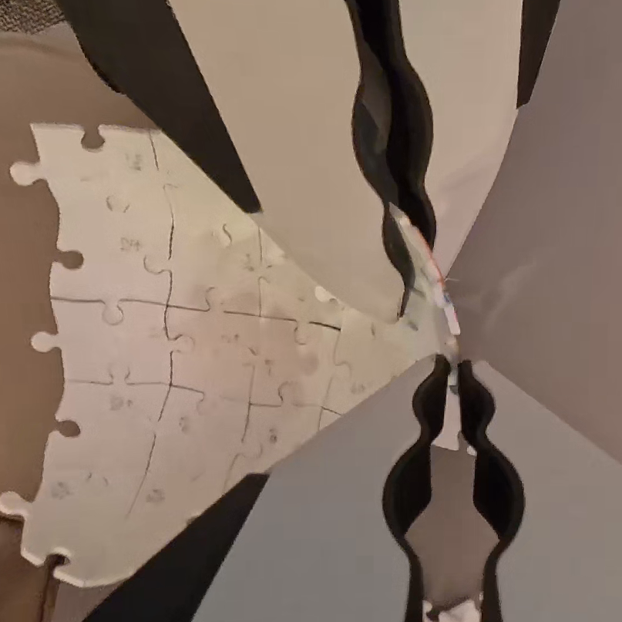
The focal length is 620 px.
Which one's nearer, pixel <65, 54> or pixel <412, 169>?

Pixel <412, 169>.

what depth is pixel <132, 94> at
[inches]

4.4 inches.

What is the distance between the camera and pixel <572, 113>? [inches]

6.6 inches.

Looking at this photo, what's the depth of pixel <409, 245>? [inches]

5.7 inches.

Estimate depth: pixel <548, 55>. [inches]

6.7 inches.

What is the true 3D distance from pixel <409, 245> to pixel <412, 169>? [inches]

0.6 inches.

Tell me how far into the scene pixel <313, 56> sits, measured from the camera. [inches]

4.6 inches.

